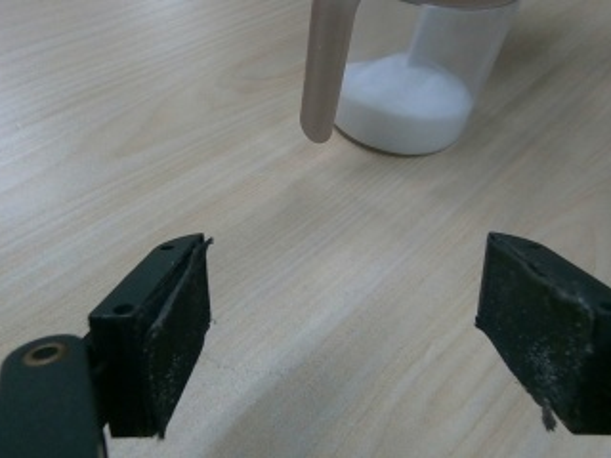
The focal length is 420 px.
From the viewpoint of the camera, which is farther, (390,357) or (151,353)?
(390,357)

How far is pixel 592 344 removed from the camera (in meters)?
0.07

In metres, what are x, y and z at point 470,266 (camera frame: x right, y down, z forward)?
(0.069, 0.016, 0.172)

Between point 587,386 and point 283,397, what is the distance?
0.09 meters

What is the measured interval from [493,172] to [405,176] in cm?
4.7

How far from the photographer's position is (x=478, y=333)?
15.4 cm

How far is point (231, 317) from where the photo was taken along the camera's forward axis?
152 millimetres

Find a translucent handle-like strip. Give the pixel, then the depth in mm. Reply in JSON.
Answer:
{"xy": [325, 65], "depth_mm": 157}

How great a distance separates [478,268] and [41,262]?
17.5cm

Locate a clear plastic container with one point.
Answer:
(415, 86)

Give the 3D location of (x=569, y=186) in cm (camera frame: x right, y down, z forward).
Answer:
(13.5, -2.2, 20.7)

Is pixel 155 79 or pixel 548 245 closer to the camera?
pixel 548 245

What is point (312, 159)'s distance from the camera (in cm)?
20.7

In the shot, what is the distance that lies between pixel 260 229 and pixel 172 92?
0.364 feet

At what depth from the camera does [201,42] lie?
0.27 metres

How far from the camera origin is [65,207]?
0.18 m

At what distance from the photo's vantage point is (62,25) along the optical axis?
272 millimetres

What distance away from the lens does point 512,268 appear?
3.34 inches

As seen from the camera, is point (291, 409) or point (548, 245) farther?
point (548, 245)
